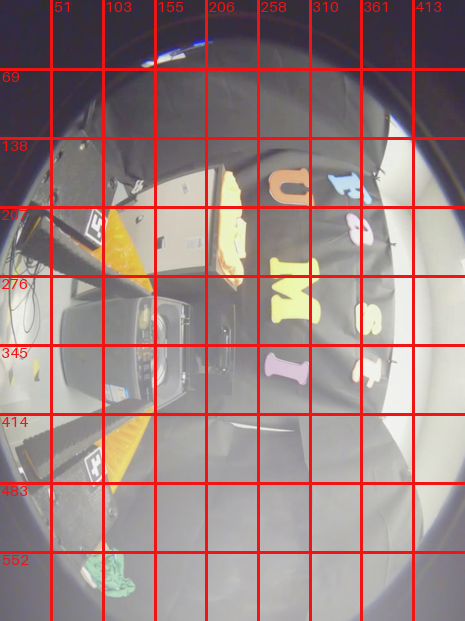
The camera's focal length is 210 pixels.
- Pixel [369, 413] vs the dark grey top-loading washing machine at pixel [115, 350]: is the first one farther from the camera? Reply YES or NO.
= YES
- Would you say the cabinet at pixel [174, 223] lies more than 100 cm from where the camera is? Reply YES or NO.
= NO
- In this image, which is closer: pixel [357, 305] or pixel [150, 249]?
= pixel [150, 249]
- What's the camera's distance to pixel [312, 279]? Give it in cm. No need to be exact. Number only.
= 108
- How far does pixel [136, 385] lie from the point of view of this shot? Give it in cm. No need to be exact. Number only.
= 53
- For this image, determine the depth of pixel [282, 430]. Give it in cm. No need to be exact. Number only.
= 104
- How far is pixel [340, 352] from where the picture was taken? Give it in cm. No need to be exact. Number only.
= 102
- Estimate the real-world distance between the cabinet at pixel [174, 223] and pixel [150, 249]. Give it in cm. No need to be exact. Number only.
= 13
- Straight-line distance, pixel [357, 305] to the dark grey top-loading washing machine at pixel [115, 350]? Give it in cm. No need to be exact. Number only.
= 136
